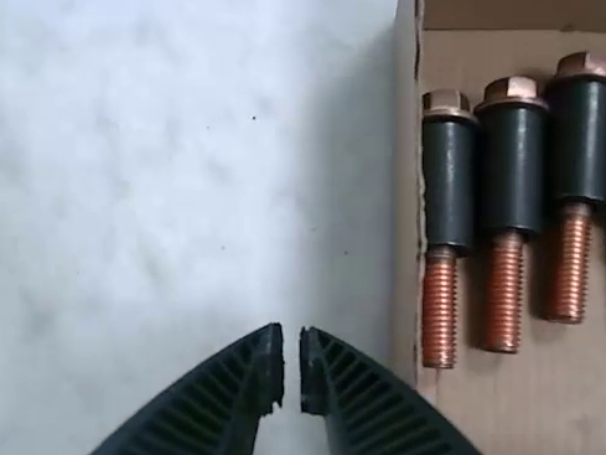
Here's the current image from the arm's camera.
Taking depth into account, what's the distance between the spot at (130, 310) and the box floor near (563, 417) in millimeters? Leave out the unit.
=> 154
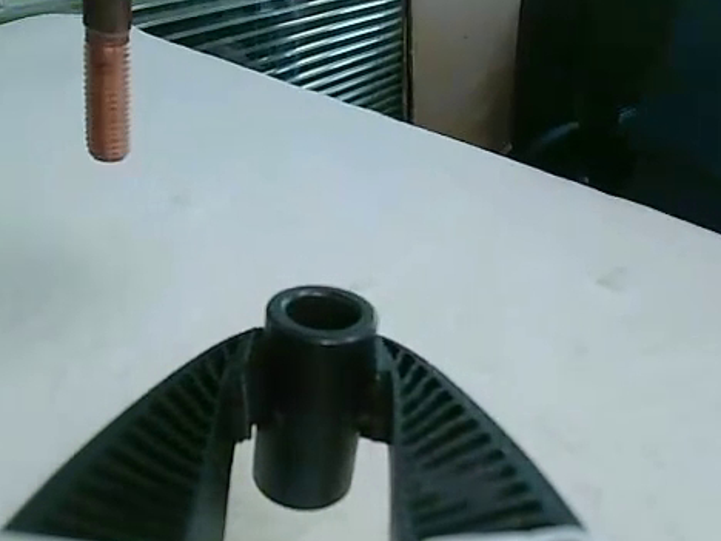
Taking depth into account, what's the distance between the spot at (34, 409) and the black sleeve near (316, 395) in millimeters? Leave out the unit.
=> 191
